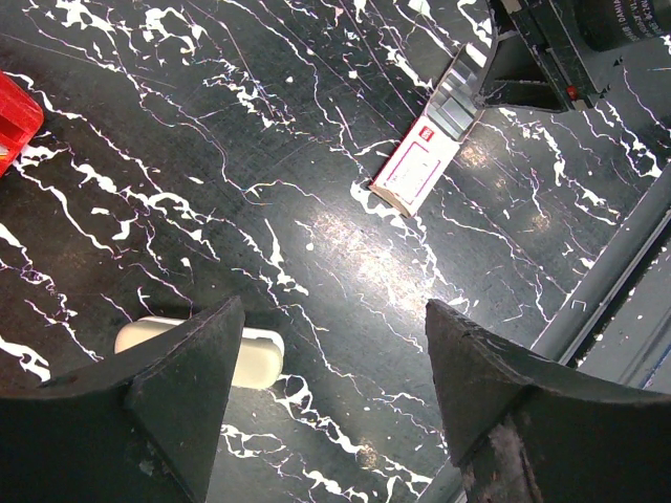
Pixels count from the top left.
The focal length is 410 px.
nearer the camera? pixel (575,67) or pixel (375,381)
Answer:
Pixel (575,67).
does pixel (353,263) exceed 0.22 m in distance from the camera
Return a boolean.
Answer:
True
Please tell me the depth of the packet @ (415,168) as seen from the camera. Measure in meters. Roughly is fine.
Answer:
Roughly 0.31 m.
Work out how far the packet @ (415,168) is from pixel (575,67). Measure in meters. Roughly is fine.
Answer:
Roughly 0.12 m.
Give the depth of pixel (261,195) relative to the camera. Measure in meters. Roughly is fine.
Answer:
Roughly 0.30 m.
